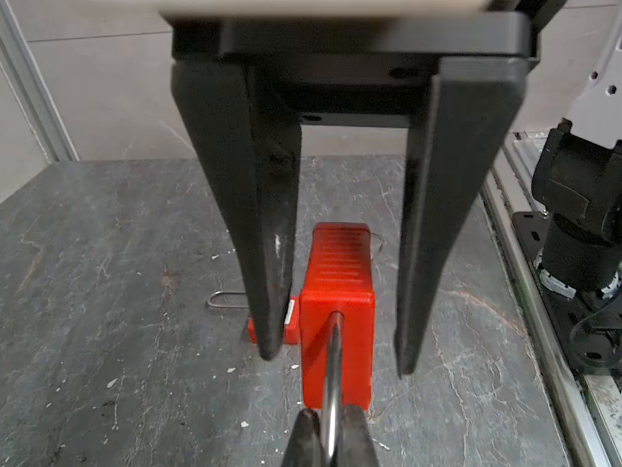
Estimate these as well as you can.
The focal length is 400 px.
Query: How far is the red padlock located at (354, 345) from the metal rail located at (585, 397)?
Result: about 307 mm
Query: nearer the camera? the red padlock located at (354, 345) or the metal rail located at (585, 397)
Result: the red padlock
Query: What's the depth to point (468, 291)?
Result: about 406 mm
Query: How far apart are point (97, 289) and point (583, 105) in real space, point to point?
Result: about 501 mm
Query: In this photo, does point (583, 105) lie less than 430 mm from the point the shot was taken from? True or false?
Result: true
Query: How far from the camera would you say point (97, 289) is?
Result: about 470 mm
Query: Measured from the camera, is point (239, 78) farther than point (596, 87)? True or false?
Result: false
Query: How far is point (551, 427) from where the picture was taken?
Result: about 300 mm
